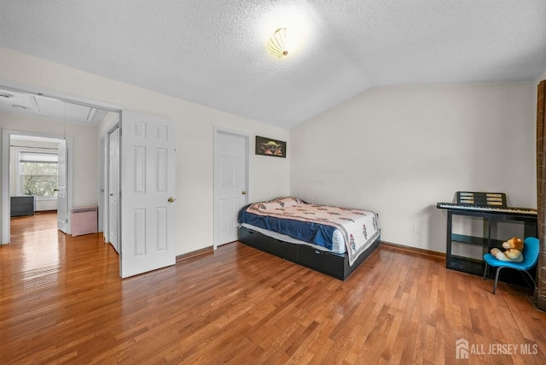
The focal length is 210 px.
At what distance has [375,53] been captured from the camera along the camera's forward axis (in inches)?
103

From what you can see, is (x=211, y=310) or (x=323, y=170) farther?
(x=323, y=170)

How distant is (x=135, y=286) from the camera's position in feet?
7.73

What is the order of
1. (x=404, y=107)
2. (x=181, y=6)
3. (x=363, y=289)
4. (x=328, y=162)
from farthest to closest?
(x=328, y=162) > (x=404, y=107) > (x=363, y=289) > (x=181, y=6)

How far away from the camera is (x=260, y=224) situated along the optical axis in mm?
3490

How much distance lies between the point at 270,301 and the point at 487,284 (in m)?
2.60

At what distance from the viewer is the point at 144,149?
8.82 ft

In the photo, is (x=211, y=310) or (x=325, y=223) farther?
(x=325, y=223)

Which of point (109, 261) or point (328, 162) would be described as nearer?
point (109, 261)

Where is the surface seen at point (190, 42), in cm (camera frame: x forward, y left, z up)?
(216, 85, 145)

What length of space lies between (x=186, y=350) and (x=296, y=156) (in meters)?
4.11

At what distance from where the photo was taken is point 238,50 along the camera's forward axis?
2367 mm

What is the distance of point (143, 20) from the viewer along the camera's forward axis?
6.03 ft

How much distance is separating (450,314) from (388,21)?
2.83m

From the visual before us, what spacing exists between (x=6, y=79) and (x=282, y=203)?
3719 mm

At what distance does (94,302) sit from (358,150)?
4.33 m

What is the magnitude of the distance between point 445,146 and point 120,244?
4.77 meters

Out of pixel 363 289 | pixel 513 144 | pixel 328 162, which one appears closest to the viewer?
pixel 363 289

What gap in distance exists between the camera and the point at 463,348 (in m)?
1.53

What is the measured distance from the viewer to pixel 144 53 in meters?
2.20

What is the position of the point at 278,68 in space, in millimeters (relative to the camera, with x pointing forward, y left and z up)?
(2812, -75, 1527)

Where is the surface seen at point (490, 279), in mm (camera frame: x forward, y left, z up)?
(2580, -2691, -1201)

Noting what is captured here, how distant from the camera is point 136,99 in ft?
8.78
